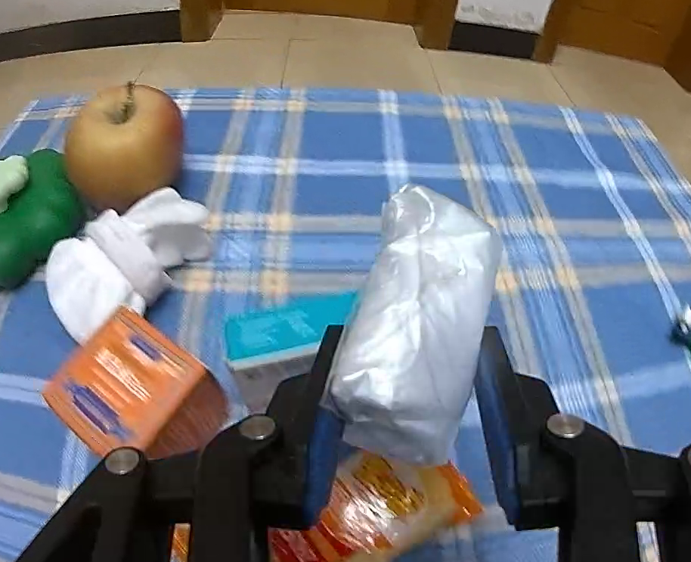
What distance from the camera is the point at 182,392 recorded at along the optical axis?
0.140 meters

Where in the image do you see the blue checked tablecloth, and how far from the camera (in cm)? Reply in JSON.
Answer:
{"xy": [575, 212], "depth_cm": 26.1}

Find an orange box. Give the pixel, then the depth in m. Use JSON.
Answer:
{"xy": [129, 386], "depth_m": 0.138}

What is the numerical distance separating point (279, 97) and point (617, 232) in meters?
0.249

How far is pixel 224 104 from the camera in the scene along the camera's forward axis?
308mm

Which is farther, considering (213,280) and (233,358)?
(213,280)

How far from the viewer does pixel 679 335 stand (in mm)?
203

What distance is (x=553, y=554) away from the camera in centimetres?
14.6

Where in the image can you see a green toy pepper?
[16,227]

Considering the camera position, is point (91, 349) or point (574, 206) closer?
point (91, 349)

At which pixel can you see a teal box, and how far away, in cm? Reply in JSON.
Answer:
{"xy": [280, 333], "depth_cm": 14.9}

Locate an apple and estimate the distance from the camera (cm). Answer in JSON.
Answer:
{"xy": [125, 144], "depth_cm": 20.2}

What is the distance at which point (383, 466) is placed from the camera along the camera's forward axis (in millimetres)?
151

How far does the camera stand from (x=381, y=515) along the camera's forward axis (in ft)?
0.460

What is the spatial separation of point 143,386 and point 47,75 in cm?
174.3

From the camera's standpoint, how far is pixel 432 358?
0.102 meters

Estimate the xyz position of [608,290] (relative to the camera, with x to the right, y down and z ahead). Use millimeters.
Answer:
(142, 9, 224)

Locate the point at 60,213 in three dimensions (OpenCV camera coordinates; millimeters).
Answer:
(-153, -30, 212)

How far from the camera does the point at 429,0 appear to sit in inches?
56.38

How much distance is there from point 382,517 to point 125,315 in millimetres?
111

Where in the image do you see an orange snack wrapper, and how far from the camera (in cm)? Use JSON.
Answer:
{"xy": [371, 507], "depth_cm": 14.1}

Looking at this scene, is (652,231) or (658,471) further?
(652,231)

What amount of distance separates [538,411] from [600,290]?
6.75 inches
